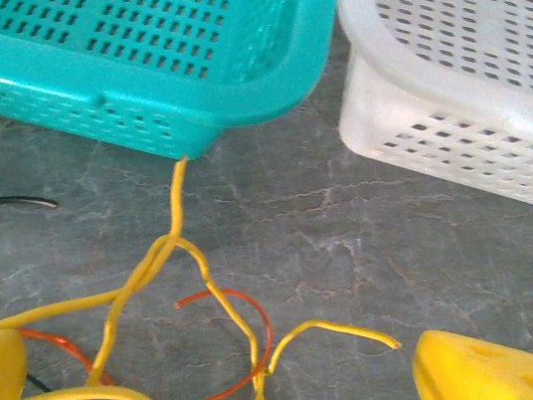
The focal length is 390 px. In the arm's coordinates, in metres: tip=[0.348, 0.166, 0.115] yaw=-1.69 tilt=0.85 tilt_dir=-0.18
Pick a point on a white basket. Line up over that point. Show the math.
White basket: pixel (440, 92)
Where the gripper would land: (206, 356)
Gap right in the image ≈ 0.069 m
Gap up in the image ≈ 0.076 m
Image right, in the arm's axes = (cos(yaw), sin(yaw)) = (cos(-1.69), sin(-1.69)) = (-0.119, -0.993)
Image up, in the arm's axes = (-sin(yaw), cos(yaw)) = (0.993, -0.119)
Move = gap right · image right + gap up · image up = 0.069 · (-0.119, -0.993) + 0.076 · (0.993, -0.119) = (0.067, -0.078) m
Goal = tip + move = (0.348, 0.166) + (0.067, -0.078) = (0.415, 0.088) m
Length of the move = √(0.067² + (-0.078)²) = 0.103 m
Lined up already (within 0.02 m)? 0.103 ≥ 0.02, so no
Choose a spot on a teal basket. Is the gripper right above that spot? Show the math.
Teal basket: pixel (146, 59)
Where the gripper would land: (206, 356)
Gap right in the image ≈ -0.039 m
Gap up in the image ≈ 0.175 m
Image right, in the arm's axes = (cos(yaw), sin(yaw)) = (cos(-1.69), sin(-1.69)) = (-0.119, -0.993)
Image up, in the arm's axes = (-sin(yaw), cos(yaw)) = (0.993, -0.119)
Move = gap right · image right + gap up · image up = -0.039 · (-0.119, -0.993) + 0.175 · (0.993, -0.119) = (0.178, 0.018) m
Goal = tip + move = (0.348, 0.166) + (0.178, 0.018) = (0.526, 0.184) m
Length of the move = √(0.178² + 0.018²) = 0.179 m
Lined up (within 0.02 m)? 0.179 ≥ 0.02, so no
